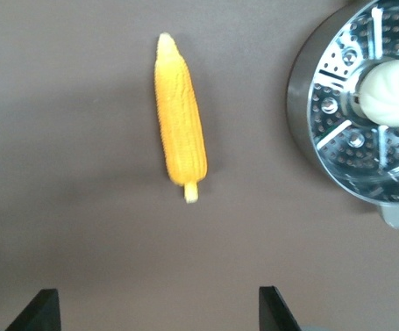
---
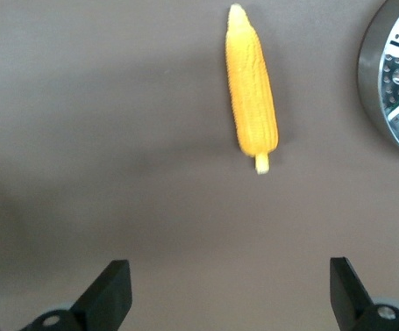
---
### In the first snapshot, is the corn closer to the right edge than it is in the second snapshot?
no

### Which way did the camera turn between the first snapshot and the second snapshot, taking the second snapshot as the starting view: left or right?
right

